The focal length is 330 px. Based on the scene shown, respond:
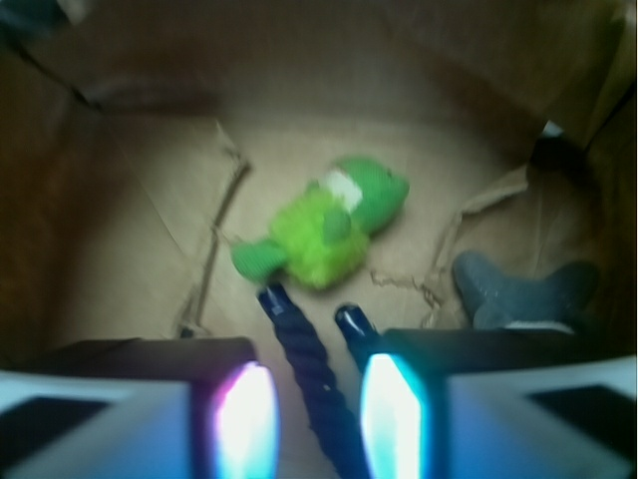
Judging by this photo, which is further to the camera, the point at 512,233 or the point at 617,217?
the point at 512,233

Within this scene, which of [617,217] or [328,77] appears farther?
[328,77]

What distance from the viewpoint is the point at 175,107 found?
177 mm

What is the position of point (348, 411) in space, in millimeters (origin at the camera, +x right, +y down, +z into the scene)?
(21, 77, 148)

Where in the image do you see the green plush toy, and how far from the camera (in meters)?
(324, 225), 0.132 meters

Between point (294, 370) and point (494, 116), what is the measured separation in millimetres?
156

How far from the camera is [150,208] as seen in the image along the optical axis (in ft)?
0.570

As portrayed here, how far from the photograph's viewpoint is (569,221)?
147 mm

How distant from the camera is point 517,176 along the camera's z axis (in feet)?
0.458

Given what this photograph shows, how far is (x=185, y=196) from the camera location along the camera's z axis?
172mm

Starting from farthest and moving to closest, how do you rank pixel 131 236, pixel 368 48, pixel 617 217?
1. pixel 131 236
2. pixel 368 48
3. pixel 617 217

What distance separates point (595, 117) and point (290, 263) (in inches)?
4.87

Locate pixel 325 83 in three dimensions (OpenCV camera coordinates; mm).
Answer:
(11, -79, 161)

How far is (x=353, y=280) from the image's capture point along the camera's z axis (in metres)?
0.162

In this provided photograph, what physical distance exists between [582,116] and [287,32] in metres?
0.120

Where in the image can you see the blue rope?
(309, 363)

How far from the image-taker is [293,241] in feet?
0.450

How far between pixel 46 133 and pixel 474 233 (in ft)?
0.726

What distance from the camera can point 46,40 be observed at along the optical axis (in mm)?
120
